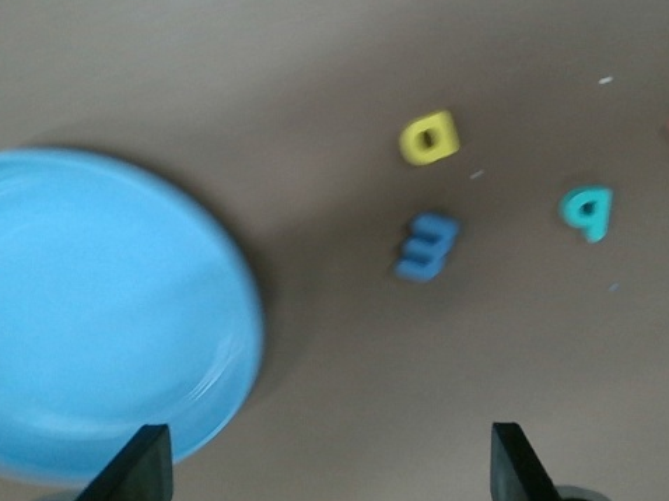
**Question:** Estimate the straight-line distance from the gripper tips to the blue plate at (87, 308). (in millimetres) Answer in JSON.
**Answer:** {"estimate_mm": 198}

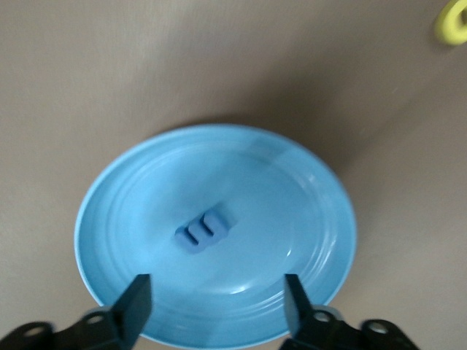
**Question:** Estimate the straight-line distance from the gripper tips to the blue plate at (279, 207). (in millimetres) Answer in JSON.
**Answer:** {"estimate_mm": 73}

